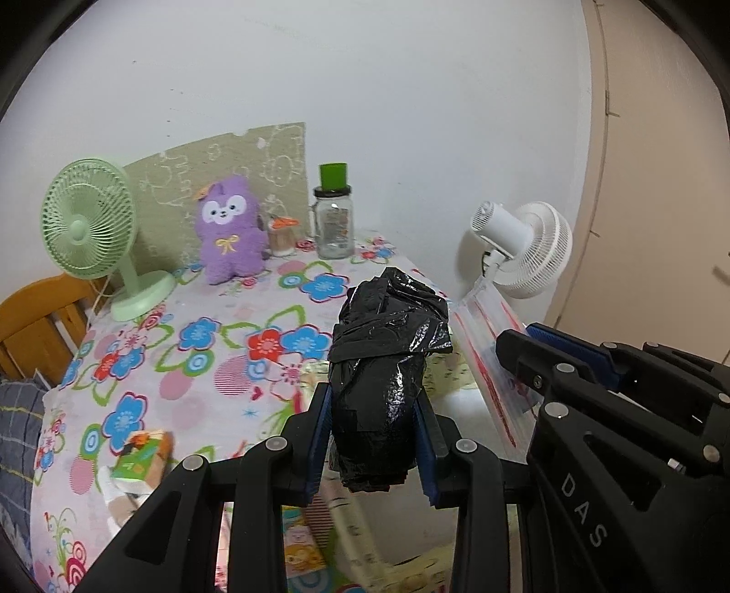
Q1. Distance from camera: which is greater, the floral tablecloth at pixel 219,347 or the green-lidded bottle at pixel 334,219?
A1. green-lidded bottle

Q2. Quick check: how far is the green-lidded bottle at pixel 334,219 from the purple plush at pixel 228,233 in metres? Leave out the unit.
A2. 0.205

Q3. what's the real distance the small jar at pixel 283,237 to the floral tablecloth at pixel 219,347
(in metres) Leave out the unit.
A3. 0.292

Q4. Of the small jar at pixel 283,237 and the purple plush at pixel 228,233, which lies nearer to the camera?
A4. purple plush

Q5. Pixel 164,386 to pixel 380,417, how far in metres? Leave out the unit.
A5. 0.333

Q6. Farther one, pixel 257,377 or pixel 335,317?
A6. pixel 335,317

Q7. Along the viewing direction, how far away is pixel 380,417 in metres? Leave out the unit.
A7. 0.101

